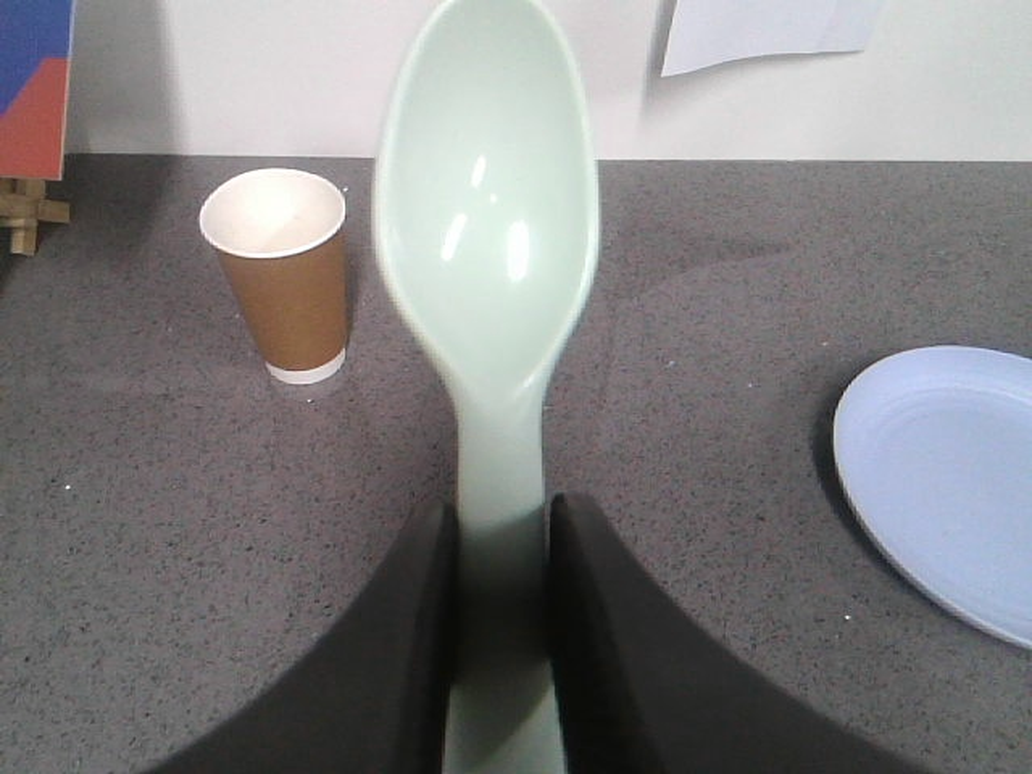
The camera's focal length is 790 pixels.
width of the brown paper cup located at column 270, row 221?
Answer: 7.1 centimetres
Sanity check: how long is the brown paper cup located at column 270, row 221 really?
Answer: 14.1 centimetres
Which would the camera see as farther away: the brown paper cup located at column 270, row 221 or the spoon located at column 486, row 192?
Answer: The brown paper cup
